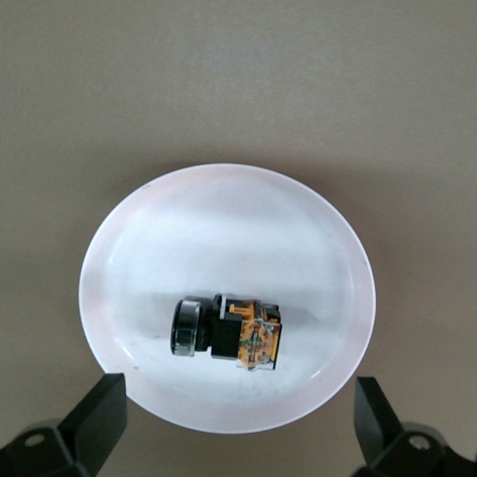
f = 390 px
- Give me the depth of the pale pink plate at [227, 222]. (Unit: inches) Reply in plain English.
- Relative to the camera, the pale pink plate at [227, 222] sits at a depth of 9.8 inches.
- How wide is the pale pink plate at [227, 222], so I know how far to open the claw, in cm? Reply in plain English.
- Width-wise, the pale pink plate at [227, 222] comes in at 18.5 centimetres.
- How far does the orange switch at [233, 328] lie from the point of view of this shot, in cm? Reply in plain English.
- Relative to the camera, the orange switch at [233, 328] sits at a depth of 23.7 centimetres.
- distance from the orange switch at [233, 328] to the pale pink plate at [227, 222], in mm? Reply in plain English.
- The real-world distance between the orange switch at [233, 328] and the pale pink plate at [227, 222] is approximately 66 millimetres.
